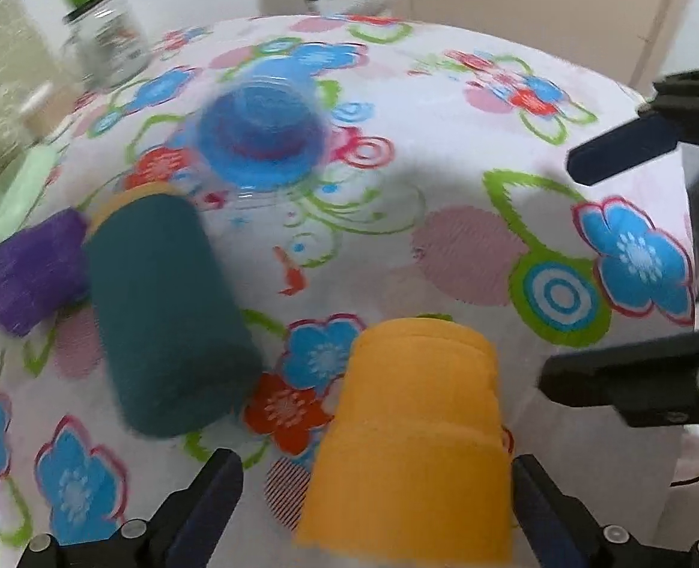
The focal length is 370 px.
**What depth does the camera see the point at <636, 492> at?
Options: 187 mm | 546 mm | 109 mm | 319 mm**
109 mm

**What depth does the camera see the point at <475, 472> at?
Options: 164 mm | 77 mm**
77 mm

**What depth does the camera see the orange cup seen at <417, 451> at?
Options: 25 mm | 14 mm | 79 mm | 44 mm**
79 mm

**What depth does the camera see the point at <507, 433> at?
Options: 233 mm | 44 mm | 76 mm | 133 mm**
133 mm

**What depth does the camera see the point at <366, 94> at?
Options: 37 mm | 70 mm | 248 mm | 131 mm**
248 mm

**What depth does the camera see the point at <567, 536> at?
Options: 130 mm | 285 mm | 27 mm | 59 mm**
59 mm

**If I'm looking through this camera, how far away is the point at <109, 238>?
Options: 68 mm | 140 mm**
140 mm

